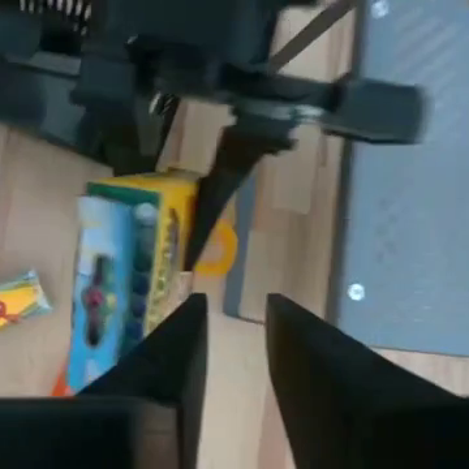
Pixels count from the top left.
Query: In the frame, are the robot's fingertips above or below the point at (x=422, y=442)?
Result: above
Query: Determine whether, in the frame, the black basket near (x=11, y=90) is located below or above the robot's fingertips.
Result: above
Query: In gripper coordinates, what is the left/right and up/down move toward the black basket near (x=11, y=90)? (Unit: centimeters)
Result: left by 16.0 cm; up by 4.7 cm
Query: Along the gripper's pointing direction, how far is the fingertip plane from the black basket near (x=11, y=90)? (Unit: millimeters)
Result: 251 mm
